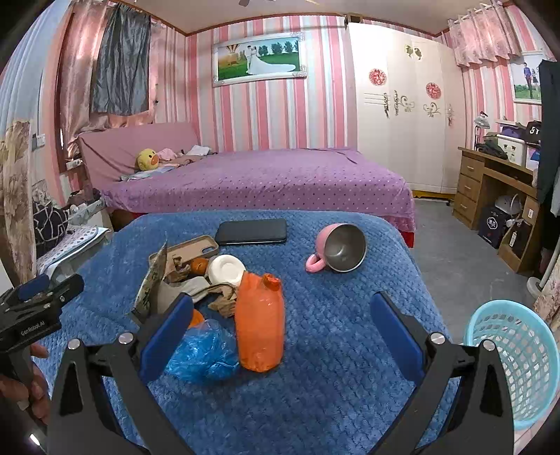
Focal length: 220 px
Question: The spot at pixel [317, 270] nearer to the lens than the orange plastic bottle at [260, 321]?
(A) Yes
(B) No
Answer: (B) No

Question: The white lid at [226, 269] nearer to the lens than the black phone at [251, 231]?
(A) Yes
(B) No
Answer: (A) Yes

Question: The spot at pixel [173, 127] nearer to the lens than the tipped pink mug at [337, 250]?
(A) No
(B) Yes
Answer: (A) No

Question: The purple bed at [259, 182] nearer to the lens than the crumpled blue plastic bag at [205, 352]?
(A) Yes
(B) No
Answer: (B) No

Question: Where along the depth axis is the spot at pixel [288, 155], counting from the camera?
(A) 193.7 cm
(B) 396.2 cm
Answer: (A) 193.7 cm

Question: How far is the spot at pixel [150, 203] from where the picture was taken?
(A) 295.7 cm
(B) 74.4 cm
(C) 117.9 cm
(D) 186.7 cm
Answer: (C) 117.9 cm

